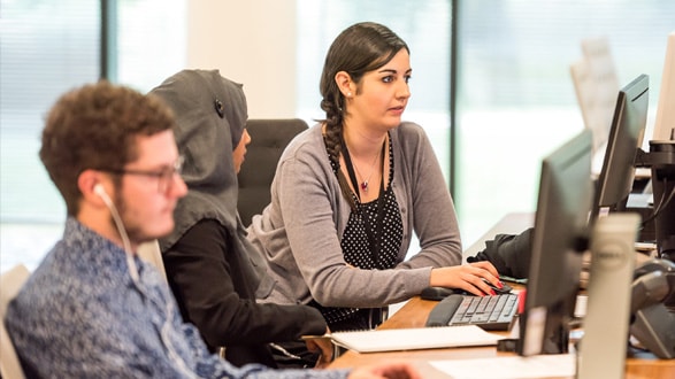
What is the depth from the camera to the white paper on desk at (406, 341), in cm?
398.7
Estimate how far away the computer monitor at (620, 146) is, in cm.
443.0
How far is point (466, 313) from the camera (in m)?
4.38
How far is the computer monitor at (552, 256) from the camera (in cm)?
282.9
